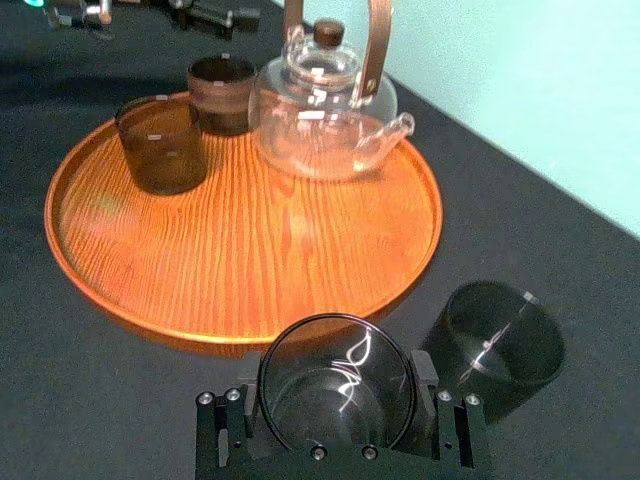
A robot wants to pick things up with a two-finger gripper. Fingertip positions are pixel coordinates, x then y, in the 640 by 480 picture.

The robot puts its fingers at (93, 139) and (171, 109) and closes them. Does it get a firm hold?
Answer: No

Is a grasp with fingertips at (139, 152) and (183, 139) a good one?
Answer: No

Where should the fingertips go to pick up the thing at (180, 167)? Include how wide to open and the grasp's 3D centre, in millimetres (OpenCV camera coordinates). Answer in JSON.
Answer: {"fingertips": [[109, 153], [214, 139]], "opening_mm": 87, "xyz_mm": [-137, -87, 341]}

